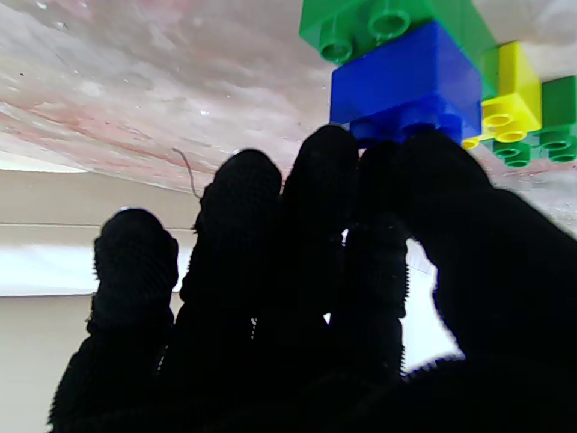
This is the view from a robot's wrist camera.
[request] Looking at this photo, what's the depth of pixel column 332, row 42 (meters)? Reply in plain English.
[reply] The distance from the camera to pixel column 332, row 42 is 0.103 m.
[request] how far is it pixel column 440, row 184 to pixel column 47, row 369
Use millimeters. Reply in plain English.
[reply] A straight line from pixel column 440, row 184 to pixel column 47, row 369 would be 424 mm long.
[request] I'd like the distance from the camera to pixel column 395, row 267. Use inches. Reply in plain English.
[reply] The z-distance from the camera to pixel column 395, row 267 is 4.5 in.
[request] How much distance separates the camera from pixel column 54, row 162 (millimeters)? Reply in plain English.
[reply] The distance between the lens and pixel column 54, row 162 is 346 mm.
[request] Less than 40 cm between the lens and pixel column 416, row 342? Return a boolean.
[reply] False
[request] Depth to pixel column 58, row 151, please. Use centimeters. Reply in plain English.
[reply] Pixel column 58, row 151 sits 31.8 cm from the camera.
